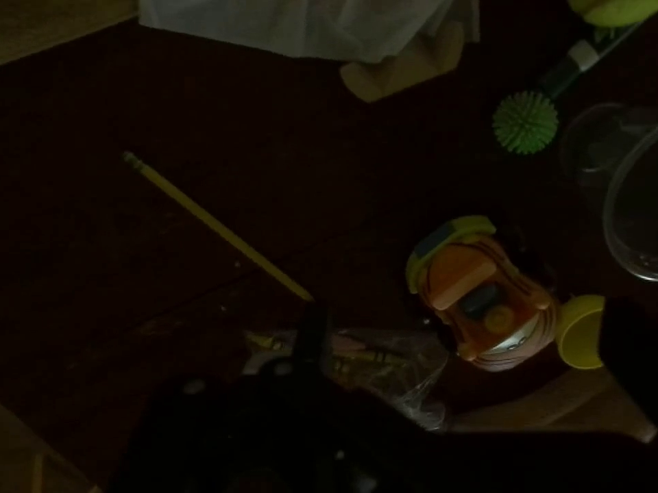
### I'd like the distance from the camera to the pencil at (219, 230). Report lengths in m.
It's roughly 0.358 m from the lens.

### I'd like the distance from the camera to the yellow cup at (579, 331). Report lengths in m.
It's roughly 0.367 m from the lens.

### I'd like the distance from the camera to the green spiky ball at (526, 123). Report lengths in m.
It's roughly 0.302 m from the lens.

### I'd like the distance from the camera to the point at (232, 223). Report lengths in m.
It's roughly 0.357 m from the lens.

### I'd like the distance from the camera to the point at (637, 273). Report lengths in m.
It's roughly 0.252 m from the lens.

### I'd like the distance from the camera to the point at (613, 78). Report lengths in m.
It's roughly 0.310 m from the lens.

